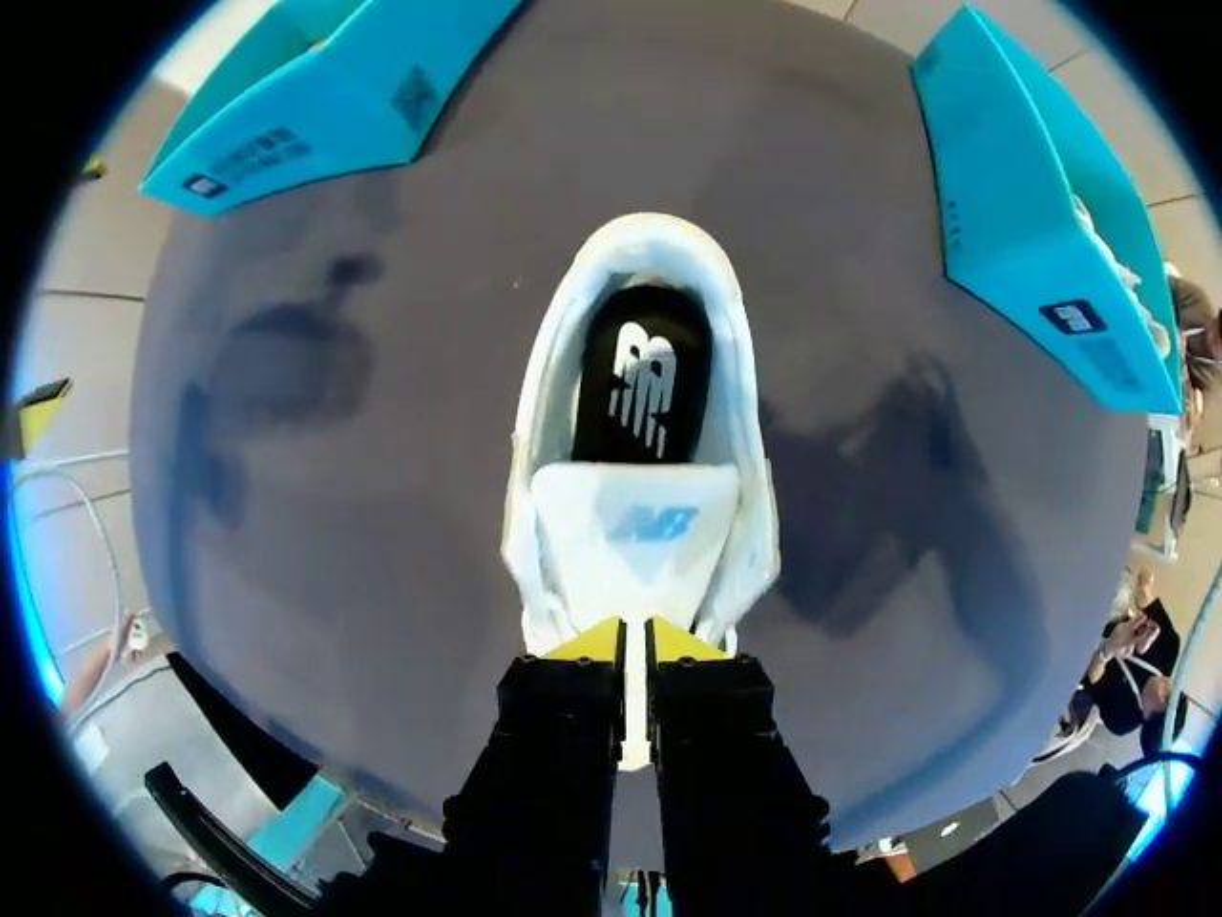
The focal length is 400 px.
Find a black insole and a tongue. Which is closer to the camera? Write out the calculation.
Black insole: pixel (646, 363), depth ≈ 17.9 cm
Tongue: pixel (634, 533), depth ≈ 12.2 cm
Comparison: 12.2 < 17.9
Answer: tongue
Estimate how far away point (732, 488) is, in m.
0.12
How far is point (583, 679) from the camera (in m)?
0.08
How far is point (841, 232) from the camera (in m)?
0.21
